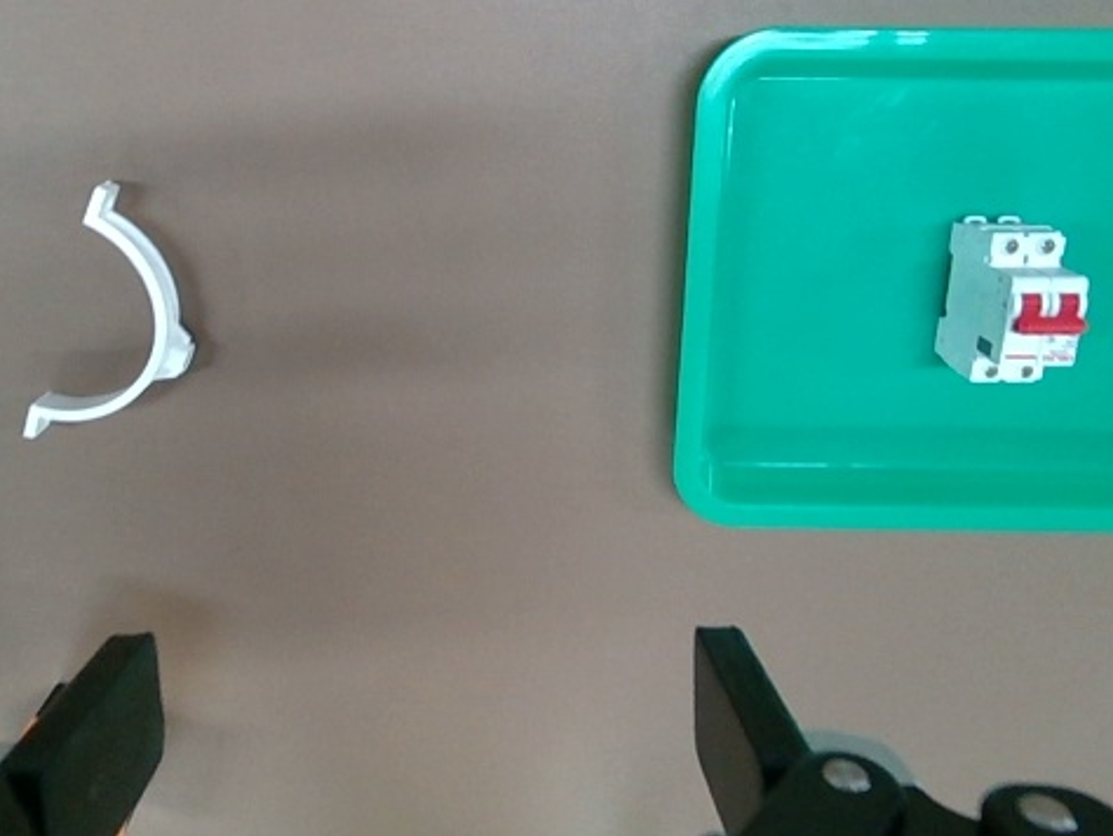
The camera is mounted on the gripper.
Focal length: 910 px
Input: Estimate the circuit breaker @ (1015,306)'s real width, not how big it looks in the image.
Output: Close to 2.6 inches.
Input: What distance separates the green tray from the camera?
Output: The depth is 18.4 inches.
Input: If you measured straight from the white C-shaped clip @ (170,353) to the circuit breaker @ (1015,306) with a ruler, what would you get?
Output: My estimate is 16.7 inches.
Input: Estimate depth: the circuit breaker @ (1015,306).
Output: 16.6 inches from the camera.
